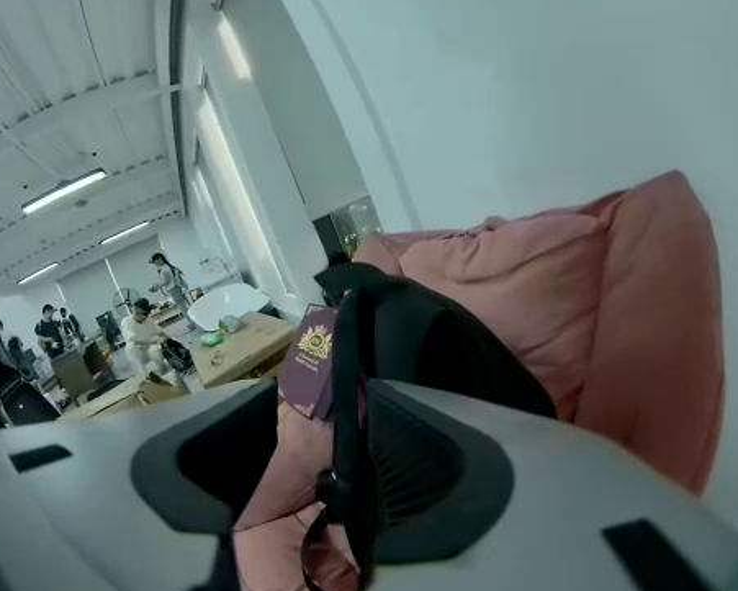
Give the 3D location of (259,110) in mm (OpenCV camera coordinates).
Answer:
(-591, -1055, 1062)

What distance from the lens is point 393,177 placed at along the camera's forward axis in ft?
1.75

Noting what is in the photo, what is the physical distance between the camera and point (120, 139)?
5.646 feet

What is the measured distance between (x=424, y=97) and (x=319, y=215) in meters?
0.94

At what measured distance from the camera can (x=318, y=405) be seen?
0.46 meters

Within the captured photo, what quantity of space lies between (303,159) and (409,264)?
3.013 feet

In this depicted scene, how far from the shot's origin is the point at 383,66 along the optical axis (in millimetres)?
396

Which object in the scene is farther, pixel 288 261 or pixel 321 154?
pixel 288 261

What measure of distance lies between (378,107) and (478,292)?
0.45 meters

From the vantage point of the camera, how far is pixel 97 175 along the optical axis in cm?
164.0

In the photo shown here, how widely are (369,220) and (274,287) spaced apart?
1.44m

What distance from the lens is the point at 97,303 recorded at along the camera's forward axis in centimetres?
297.2

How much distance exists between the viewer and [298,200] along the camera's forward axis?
4.238ft

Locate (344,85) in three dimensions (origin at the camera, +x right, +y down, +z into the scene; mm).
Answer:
(-37, -498, 462)

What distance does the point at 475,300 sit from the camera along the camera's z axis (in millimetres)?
415

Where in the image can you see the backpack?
(445, 336)

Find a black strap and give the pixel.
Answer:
[354, 410]

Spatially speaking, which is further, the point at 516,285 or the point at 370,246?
the point at 370,246

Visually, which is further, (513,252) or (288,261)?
(288,261)
